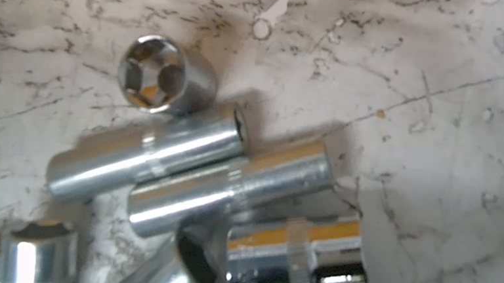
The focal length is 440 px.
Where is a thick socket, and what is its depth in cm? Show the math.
Position in the image: (118, 158)
Edge pixels: (47, 180), (243, 123)
Size in the image = sqrt((243 - 47)^2 + (180 - 123)^2) = 204 px
True size: about 5.2 cm
Depth = focal length * true size / size in the image = 440 * 5.2 / 204 = 11.2 cm
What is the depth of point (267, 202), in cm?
10.5
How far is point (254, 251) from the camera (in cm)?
9.4
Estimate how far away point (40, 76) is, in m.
0.118
